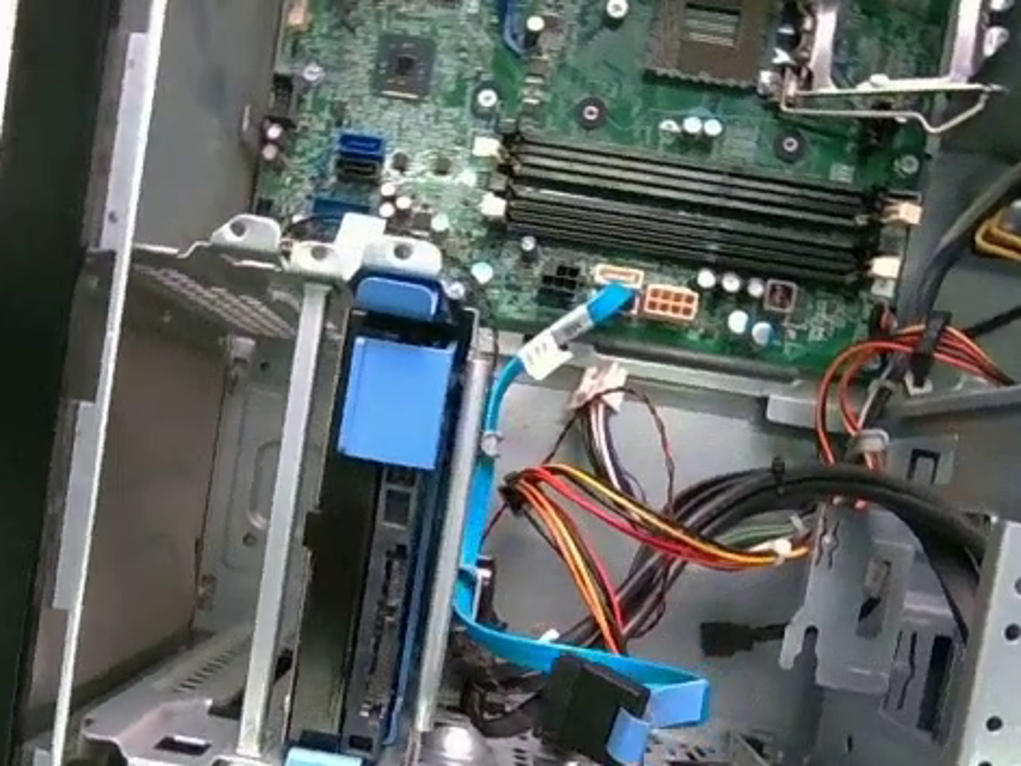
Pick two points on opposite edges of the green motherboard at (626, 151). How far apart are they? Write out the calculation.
Physical span ≈ 23.6 cm
Edge pixels: (274, 103), (912, 191)
Apparent span = √((912 - 274)² + (191 - 103)²) = 644 px
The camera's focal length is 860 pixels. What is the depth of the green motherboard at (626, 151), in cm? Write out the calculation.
Depth = focal length × physical span / apparent span = 860 × 23.6 / 644 = 31.5 cm
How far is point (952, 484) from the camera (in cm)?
26.4
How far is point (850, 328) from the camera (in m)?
0.32
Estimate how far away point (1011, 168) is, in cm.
30.8
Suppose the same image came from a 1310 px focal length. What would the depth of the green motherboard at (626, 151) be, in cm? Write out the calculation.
Depth = focal length × physical span / apparent span = 1310 × 23.6 / 644 = 48.0 cm
